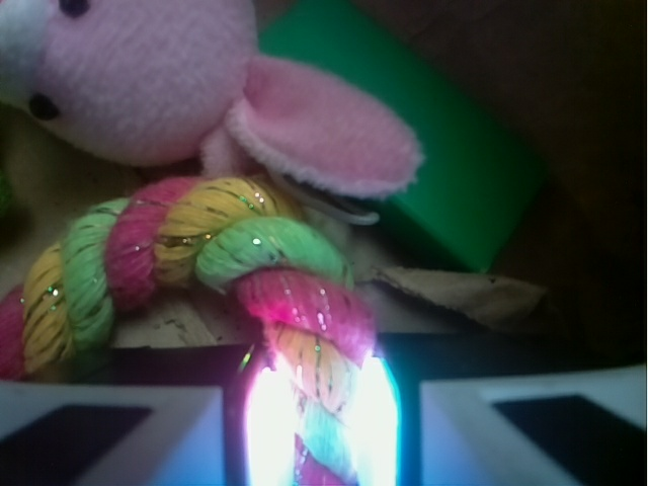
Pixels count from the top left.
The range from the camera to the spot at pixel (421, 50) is 0.07 meters.
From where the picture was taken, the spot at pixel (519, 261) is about 0.07 meters away.
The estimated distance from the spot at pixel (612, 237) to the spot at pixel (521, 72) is 0.04 meters.
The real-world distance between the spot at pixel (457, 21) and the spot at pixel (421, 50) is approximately 0.01 meters.
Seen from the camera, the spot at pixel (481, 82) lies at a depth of 0.07 meters.
